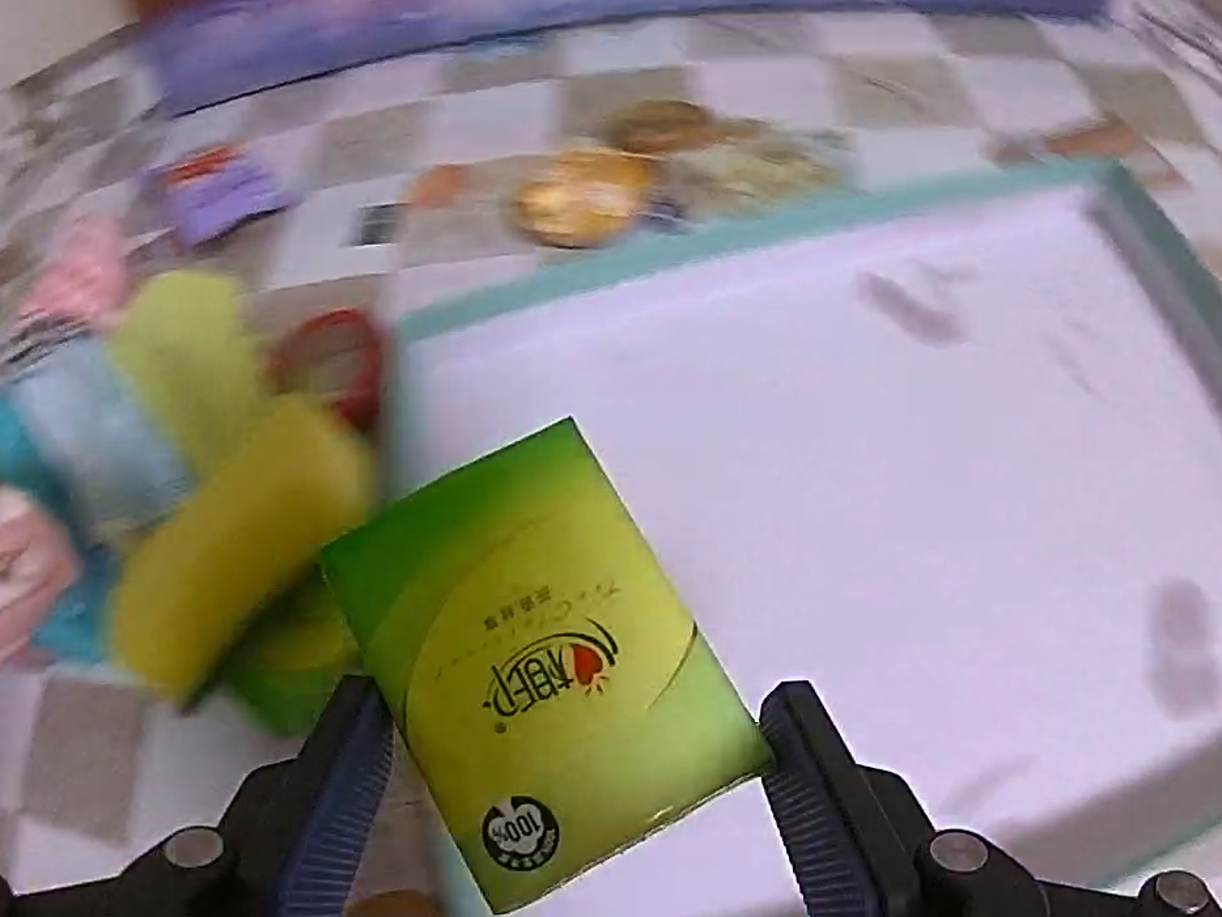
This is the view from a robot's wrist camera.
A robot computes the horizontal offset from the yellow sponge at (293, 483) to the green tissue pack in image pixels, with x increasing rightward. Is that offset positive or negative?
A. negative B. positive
B.
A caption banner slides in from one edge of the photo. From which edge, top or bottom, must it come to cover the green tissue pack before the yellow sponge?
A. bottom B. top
A.
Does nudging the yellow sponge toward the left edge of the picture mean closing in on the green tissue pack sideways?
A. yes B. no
B.
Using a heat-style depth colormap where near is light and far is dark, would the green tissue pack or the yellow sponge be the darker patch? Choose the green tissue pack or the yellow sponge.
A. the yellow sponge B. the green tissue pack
A.
